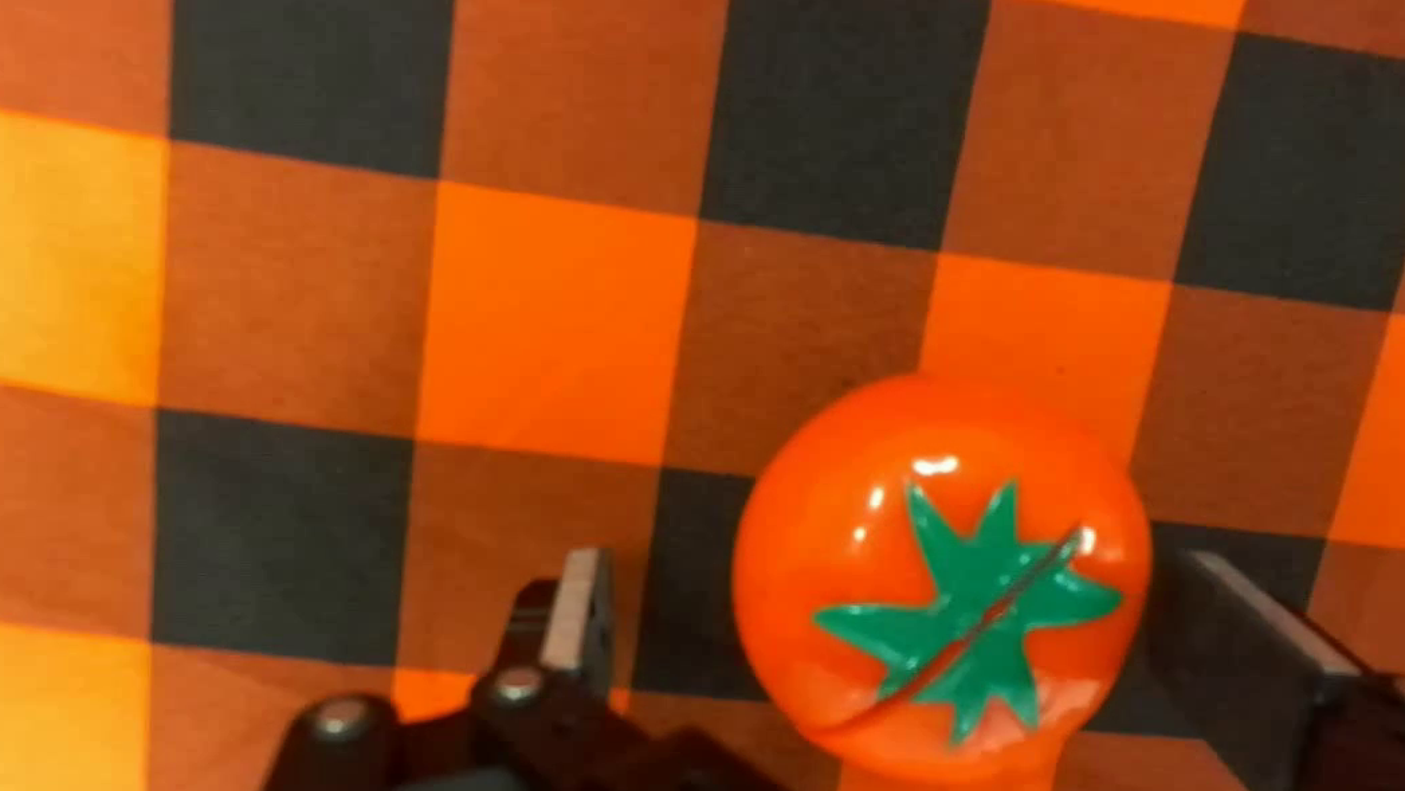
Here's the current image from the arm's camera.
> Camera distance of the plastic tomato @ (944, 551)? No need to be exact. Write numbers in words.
one hundred twenty-nine millimetres
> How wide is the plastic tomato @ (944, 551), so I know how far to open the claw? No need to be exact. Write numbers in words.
fifty-seven millimetres
